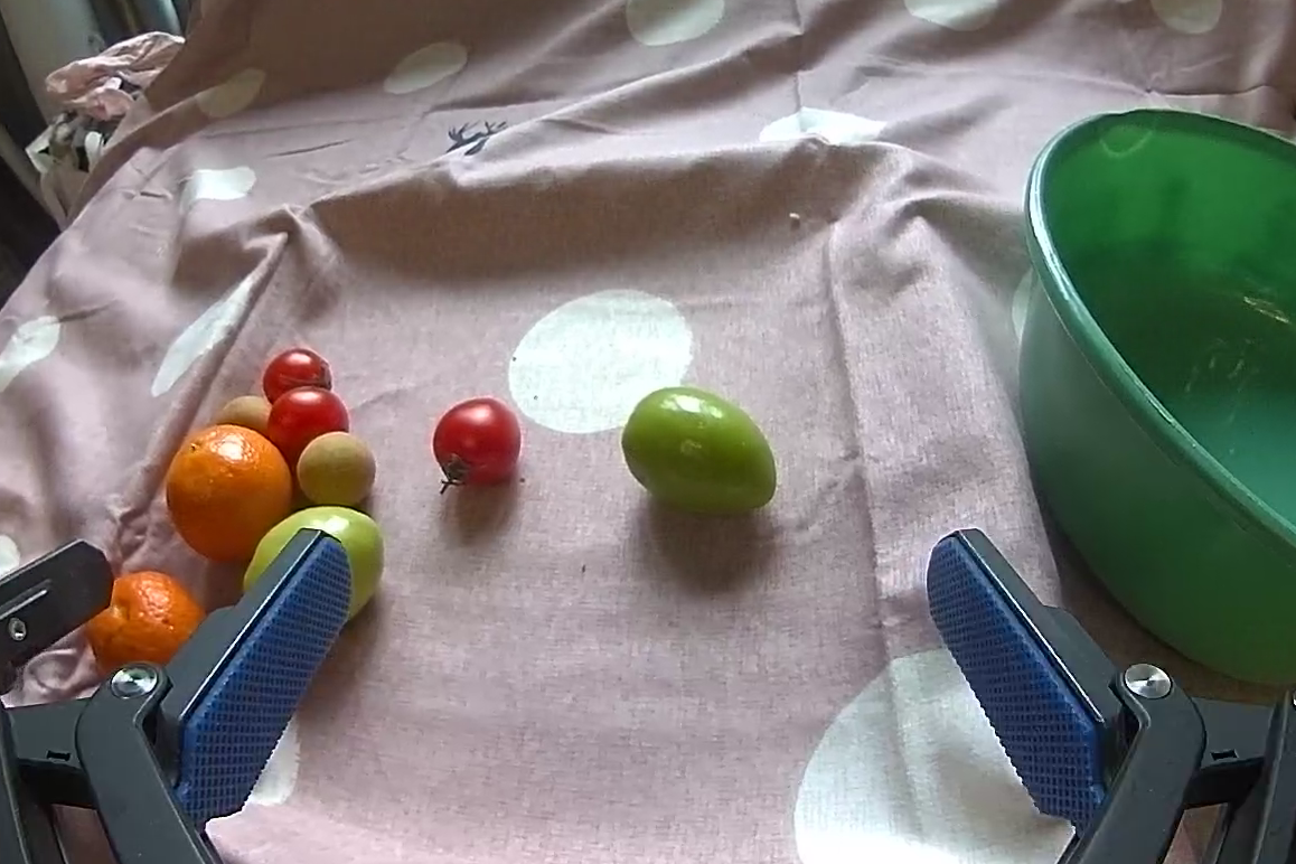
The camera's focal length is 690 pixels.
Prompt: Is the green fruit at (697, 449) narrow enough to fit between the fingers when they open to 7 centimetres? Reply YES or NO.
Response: YES

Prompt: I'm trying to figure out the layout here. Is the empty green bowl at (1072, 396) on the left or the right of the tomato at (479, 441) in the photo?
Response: right

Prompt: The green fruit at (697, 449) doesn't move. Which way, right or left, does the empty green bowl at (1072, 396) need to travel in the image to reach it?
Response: left

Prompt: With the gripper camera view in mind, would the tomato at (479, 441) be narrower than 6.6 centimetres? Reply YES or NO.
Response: YES

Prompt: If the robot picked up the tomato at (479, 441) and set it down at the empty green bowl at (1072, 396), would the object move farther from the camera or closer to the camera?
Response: closer

